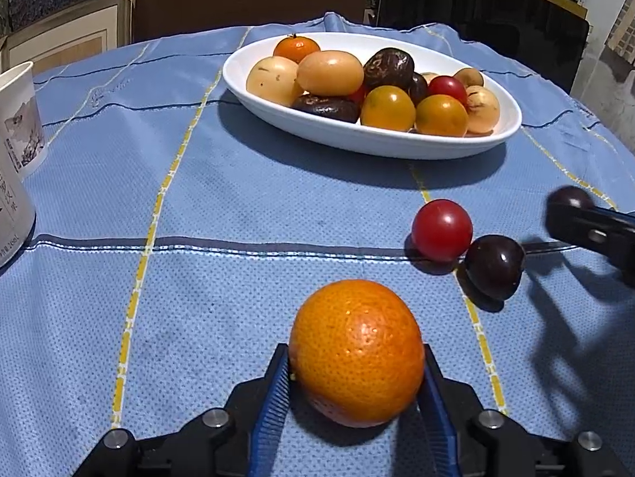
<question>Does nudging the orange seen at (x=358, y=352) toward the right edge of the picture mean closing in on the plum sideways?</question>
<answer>yes</answer>
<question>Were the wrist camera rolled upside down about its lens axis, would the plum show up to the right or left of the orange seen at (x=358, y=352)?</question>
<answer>left</answer>
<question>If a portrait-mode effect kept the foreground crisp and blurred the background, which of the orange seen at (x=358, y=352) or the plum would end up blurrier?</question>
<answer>the plum</answer>
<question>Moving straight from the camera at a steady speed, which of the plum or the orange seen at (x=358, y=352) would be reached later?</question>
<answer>the plum</answer>
